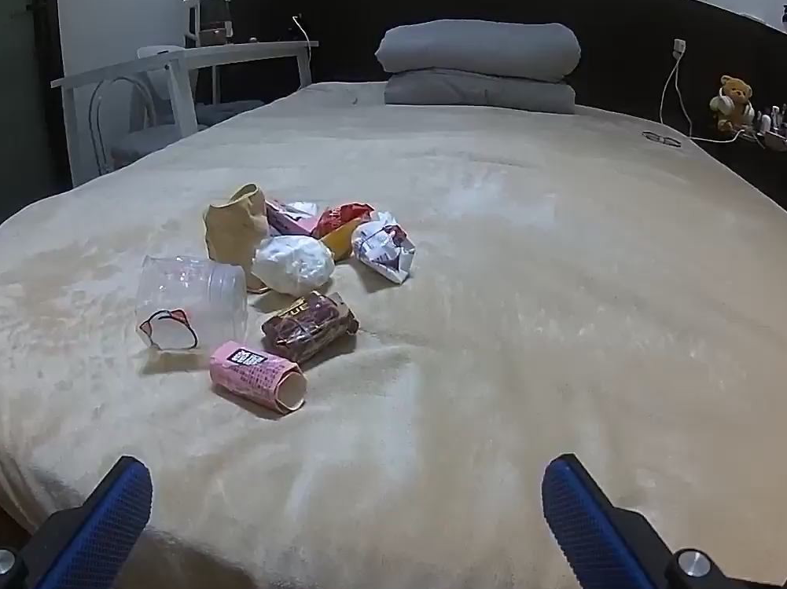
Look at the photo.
The physical length of the small packet at pixel (298, 331) comes to roughly 0.062 m.
The pink wrapper at pixel (271, 380) lies at roughly 0.290 m from the camera.
From the image, the width of the pink wrapper at pixel (271, 380) is estimated at 0.031 m.
The scene depth at the small packet at pixel (298, 331) is 0.320 m.
